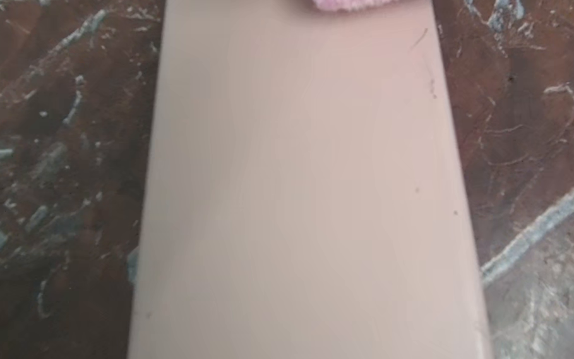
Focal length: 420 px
0.046 m: is the spot at (402, 128) farther than that from the camera?
=> yep
0.2 m: is the spot at (504, 206) farther than that from the camera?
=> nope
0.056 m: is the spot at (5, 258) farther than that from the camera?
=> yep
0.07 m: is the spot at (526, 88) farther than that from the camera?
=> yep
0.16 m: is the spot at (261, 81) farther than that from the camera?
=> nope
0.26 m: is the spot at (74, 157) farther than that from the camera?
=> nope
